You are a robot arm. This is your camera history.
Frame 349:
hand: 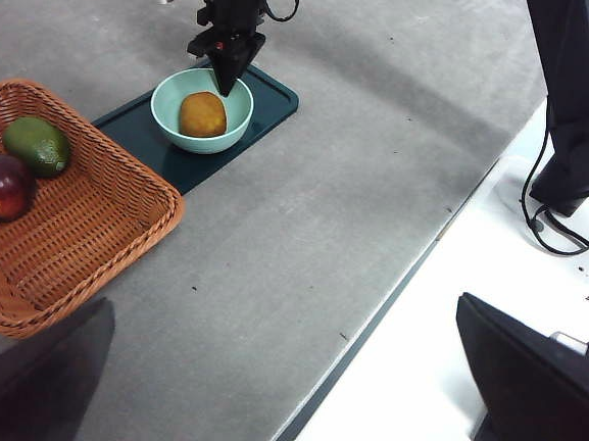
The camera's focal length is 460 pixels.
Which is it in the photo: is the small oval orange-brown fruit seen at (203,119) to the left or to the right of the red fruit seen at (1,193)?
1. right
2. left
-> 1. right
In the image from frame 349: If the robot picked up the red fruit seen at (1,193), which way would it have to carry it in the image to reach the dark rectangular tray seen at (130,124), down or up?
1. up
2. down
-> 1. up
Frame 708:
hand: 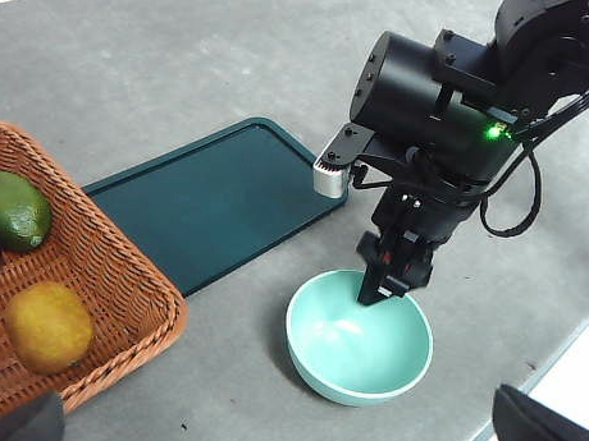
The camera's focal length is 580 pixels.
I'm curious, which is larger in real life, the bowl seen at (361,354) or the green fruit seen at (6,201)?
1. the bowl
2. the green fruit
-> 1. the bowl
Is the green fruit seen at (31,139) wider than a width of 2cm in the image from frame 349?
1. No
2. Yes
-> 2. Yes
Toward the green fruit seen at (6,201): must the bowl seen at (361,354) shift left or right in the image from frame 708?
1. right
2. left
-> 2. left
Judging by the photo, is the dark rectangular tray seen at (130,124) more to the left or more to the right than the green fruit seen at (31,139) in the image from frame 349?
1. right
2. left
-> 1. right
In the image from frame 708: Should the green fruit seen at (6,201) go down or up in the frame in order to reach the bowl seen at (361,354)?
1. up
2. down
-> 2. down
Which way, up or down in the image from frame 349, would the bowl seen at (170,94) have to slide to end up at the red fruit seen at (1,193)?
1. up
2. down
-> 2. down
